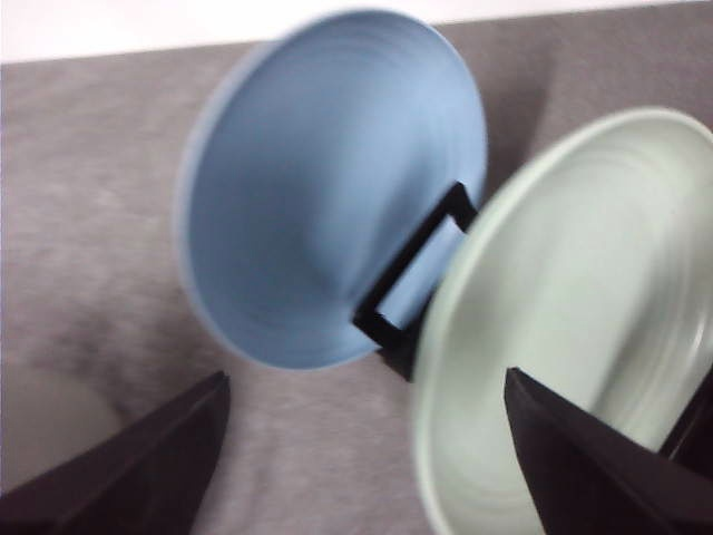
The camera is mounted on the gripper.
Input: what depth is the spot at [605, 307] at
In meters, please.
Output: 0.245m.
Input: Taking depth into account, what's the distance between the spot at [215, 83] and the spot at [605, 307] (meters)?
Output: 0.458m.
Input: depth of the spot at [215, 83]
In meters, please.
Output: 0.540m.
